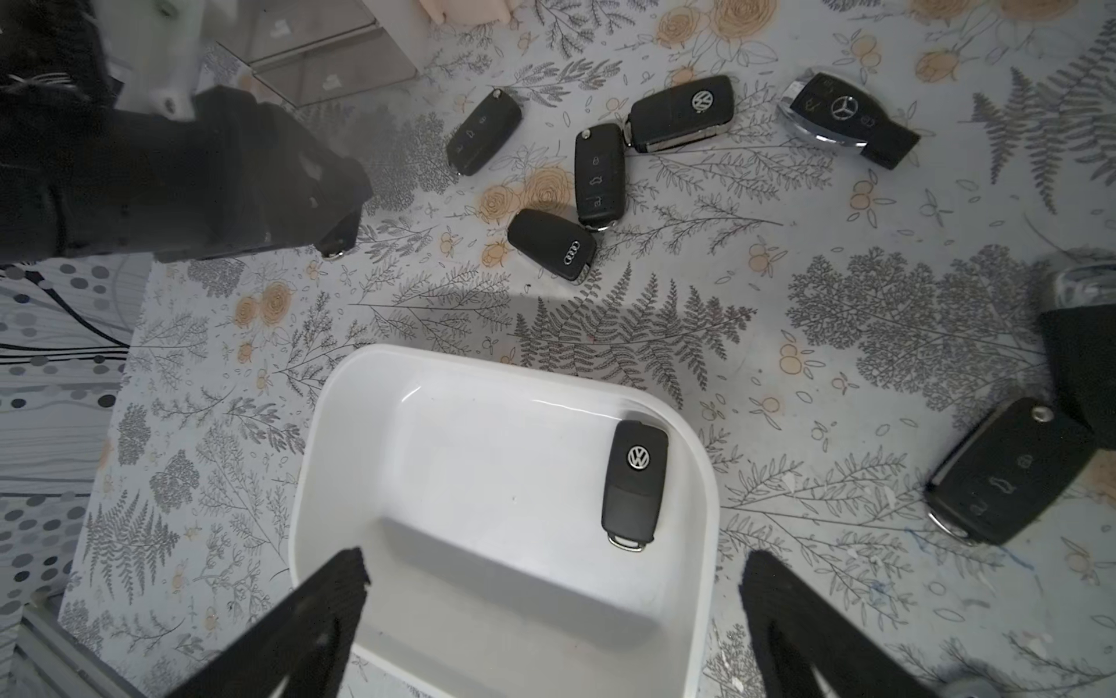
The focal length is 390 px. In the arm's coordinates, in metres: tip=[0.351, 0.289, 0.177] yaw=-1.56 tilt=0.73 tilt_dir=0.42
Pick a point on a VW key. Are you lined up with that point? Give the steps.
VW key: pixel (635, 478)
Where the gripper would land if it went straight down: (637, 492)
Offset right in the image ≈ -0.002 m
Offset up in the image ≈ 0.007 m
Image right, in the arm's axes = (cos(yaw), sin(yaw)) = (cos(-1.56), sin(-1.56)) = (0.011, -1.000)
Image up, in the arm's axes = (-sin(yaw), cos(yaw)) = (1.000, 0.011)
Move = offset right * image right + offset up * image up = -0.002 * (0.011, -1.000) + 0.007 * (1.000, 0.011) = (0.007, 0.002) m
Target = tip + move = (0.351, 0.289) + (0.007, 0.002) = (0.358, 0.291) m
Length of the move = sqrt(0.007^2 + 0.002^2) = 0.007 m
Lined up (within 0.02 m)? 0.007 < 0.02, so yes
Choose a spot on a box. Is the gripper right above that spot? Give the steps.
Box: pixel (338, 423)
Where the gripper would land if it went straight down: (637, 492)
Offset right in the image ≈ -0.194 m
Offset up in the image ≈ 0.036 m
Image right, in the arm's axes = (cos(yaw), sin(yaw)) = (cos(-1.56), sin(-1.56)) = (0.011, -1.000)
Image up, in the arm's axes = (-sin(yaw), cos(yaw)) = (1.000, 0.011)
Move = offset right * image right + offset up * image up = -0.194 * (0.011, -1.000) + 0.036 * (1.000, 0.011) = (0.034, 0.194) m
Target = tip + move = (0.351, 0.289) + (0.034, 0.194) = (0.385, 0.483) m
Length of the move = sqrt(0.034^2 + 0.194^2) = 0.197 m
Lined up (within 0.02 m)? 0.197 >= 0.02, so no
